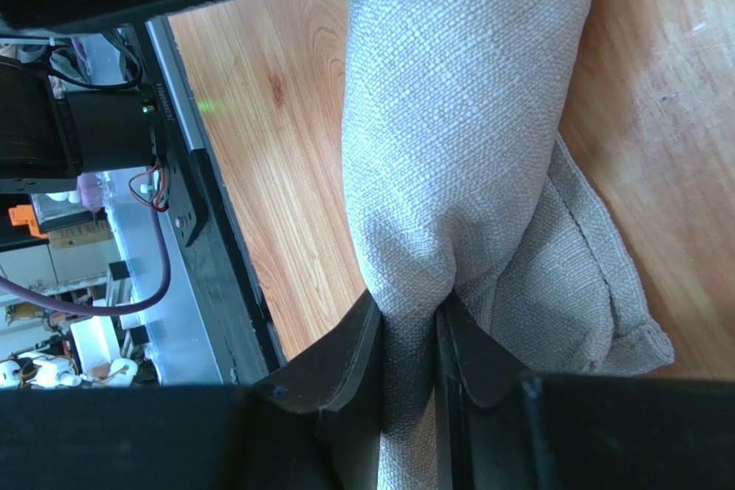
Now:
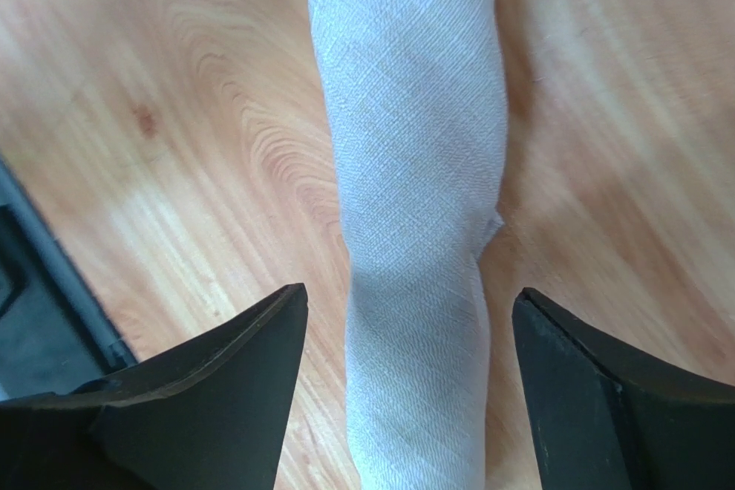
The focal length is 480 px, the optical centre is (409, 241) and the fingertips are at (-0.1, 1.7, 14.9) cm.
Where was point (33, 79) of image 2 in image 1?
[214, 42]
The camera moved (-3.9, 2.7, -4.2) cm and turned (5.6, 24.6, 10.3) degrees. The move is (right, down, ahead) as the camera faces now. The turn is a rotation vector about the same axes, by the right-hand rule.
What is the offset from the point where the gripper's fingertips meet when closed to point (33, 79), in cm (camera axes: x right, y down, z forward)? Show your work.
In image 1: (214, 42)
Lens distortion: small
With the camera's turn undone = (214, 42) rotated by (-5.6, -24.6, -10.3) degrees = (-129, 106)
Shift in x = -129 - 33 = -162 px
Pixels from centre = -129 - 409 = -538 px
Depth = (focal length * move right - pixels from centre * move ahead) / shift = (480 * (-3.9) - (-538) * (-4.2)) / (-162) = (-1872 - 2259.6) / (-162) = -4131.6 / (-162) = 25.5 cm
Right of the camera: about -20.2 cm
Down from the camera: about -8.7 cm
From the fingertips = (right, down, depth) - fingertips = (-20.2, -8.7, 25.5) - (-0.1, 1.7, 14.9) = (-20.1, -10.4, 10.6) cm
Between the fingers? no
